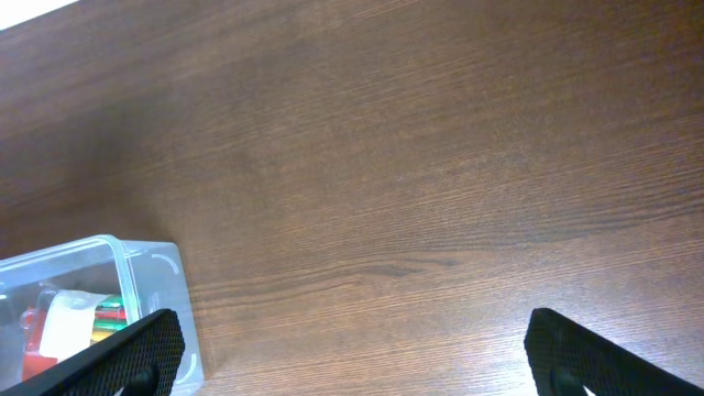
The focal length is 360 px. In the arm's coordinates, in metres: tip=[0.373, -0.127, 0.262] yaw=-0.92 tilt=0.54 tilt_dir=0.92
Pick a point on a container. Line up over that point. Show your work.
Container: pixel (155, 276)
Going straight down, the gripper lands at: (392, 256)
Offset right in the image ≈ -0.226 m
Offset up in the image ≈ -0.021 m
Image right, in the arm's axes = (cos(yaw), sin(yaw)) = (cos(-0.92), sin(-0.92)) = (0.606, -0.796)
Image up, in the arm's axes = (-sin(yaw), cos(yaw)) = (0.796, 0.606)
Move = offset right * image right + offset up * image up = -0.226 * (0.606, -0.796) + (-0.021) * (0.796, 0.606) = (-0.154, 0.167) m
New position = tip + move = (0.373, -0.127) + (-0.154, 0.167) = (0.219, 0.040) m
Length of the move = sqrt((-0.154)^2 + 0.167^2) = 0.227 m
Lined up to begin with (within 0.02 m)? 0.227 >= 0.02, so no
